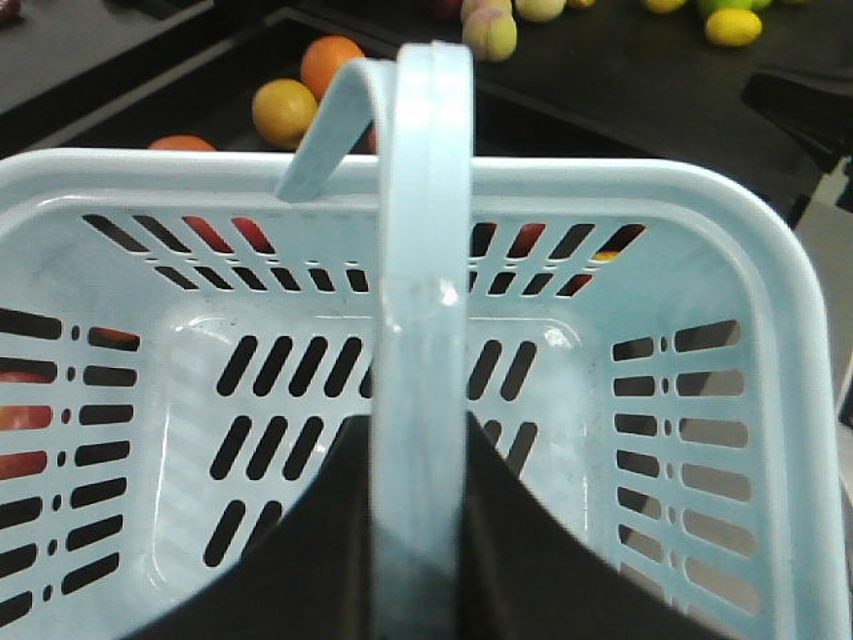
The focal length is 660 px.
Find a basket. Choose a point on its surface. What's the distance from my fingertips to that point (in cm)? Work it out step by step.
Where the fingertips would meet: pixel (413, 458), depth: about 12.0 cm
Basket: pixel (200, 303), depth: about 33.2 cm
Forward = object depth - fingertip depth = 33.2 - 12.0 = 21.2 cm
Right of the fingertips: about -10.6 cm
Down from the fingertips: about -2.5 cm
Total distance = sqrt(forward^2 + right^2 + down^2) = sqrt(21.2^2 + (-10.6)^2 + (-2.5)^2) = 23.8 cm
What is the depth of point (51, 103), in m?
0.807
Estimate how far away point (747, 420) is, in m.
0.209
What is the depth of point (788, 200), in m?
0.680
